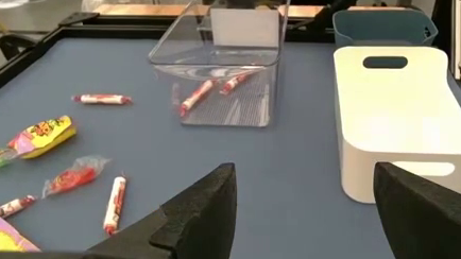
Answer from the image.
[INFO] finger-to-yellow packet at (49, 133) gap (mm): 434
